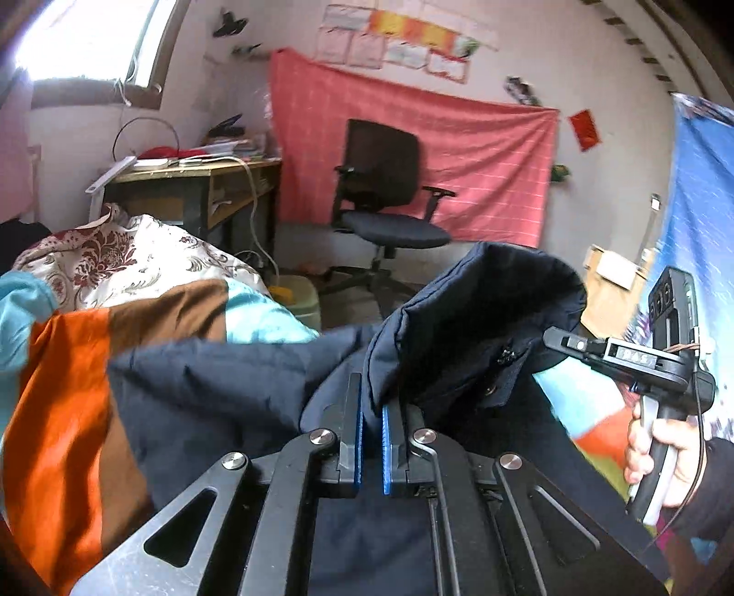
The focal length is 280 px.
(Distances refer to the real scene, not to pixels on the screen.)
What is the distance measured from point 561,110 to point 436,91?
1000 mm

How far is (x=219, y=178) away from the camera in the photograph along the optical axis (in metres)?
0.54

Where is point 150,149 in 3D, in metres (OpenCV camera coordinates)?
(-0.710, -0.534, 0.601)

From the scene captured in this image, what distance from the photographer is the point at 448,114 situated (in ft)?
4.26

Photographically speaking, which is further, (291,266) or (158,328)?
(291,266)

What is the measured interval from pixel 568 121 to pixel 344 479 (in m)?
2.41

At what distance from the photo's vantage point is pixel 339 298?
153.1 centimetres

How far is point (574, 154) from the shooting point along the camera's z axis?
1442 millimetres

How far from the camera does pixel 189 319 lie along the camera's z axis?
0.938 feet

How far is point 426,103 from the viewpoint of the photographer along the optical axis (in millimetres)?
1255

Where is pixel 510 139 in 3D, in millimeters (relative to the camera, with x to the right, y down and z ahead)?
(935, -1115, 1397)

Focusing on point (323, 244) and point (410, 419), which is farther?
point (323, 244)

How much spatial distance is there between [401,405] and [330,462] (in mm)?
32

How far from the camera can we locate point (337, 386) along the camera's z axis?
5.62 inches

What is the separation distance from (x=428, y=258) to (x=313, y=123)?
1092 millimetres

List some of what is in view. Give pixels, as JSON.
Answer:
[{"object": "jacket", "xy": [221, 390]}]

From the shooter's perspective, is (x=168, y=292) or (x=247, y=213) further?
(x=247, y=213)

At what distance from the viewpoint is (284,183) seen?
4.559 feet
